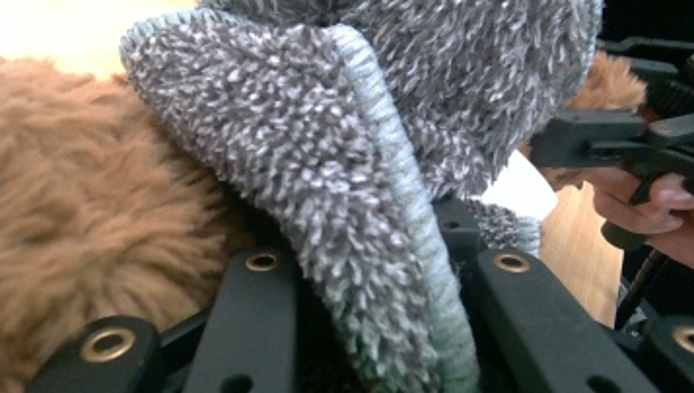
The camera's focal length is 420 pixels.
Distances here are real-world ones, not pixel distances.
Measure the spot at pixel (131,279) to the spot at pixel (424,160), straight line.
65 mm.
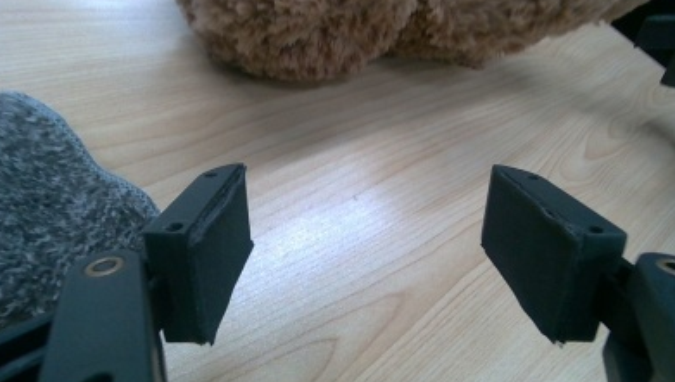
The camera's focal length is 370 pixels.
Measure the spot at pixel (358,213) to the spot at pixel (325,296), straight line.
48 mm.
